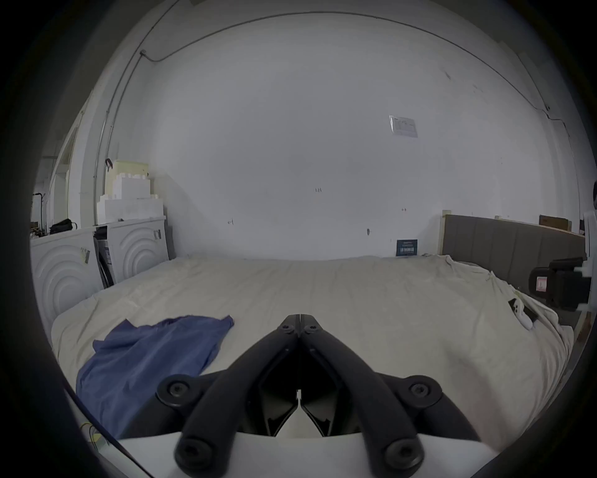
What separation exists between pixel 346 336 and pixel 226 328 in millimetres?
324

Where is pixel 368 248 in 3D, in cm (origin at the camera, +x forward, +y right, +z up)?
(116.3, 48.3, -6.0)

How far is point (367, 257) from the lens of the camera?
44.12 inches

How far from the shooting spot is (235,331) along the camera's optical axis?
1.394 ft

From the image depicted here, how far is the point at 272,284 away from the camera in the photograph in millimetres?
751

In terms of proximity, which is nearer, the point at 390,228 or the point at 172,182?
the point at 390,228

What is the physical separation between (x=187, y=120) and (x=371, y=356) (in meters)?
1.966

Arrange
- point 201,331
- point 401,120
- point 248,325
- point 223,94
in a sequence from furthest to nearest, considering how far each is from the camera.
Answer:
point 223,94
point 401,120
point 248,325
point 201,331

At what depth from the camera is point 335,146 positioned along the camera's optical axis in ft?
3.527

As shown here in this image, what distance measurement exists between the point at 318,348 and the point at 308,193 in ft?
3.727

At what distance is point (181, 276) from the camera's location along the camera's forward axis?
31.60 inches

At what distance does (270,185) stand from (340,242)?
2.023 feet

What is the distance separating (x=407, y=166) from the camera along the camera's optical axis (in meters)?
1.034

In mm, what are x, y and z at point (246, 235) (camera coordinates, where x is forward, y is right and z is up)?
(1244, -380, 30)

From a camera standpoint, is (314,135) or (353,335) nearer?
(353,335)

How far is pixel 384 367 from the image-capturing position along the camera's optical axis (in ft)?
0.941

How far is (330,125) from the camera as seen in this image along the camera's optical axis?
1.051m

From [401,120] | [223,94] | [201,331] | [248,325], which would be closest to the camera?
[201,331]

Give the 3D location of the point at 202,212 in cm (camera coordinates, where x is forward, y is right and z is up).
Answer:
(126.0, -76.7, 21.3)

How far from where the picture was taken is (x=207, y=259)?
1.125 metres

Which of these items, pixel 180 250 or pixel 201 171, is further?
pixel 180 250

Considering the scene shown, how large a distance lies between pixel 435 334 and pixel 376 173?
1033 mm

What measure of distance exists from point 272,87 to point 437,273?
1670mm
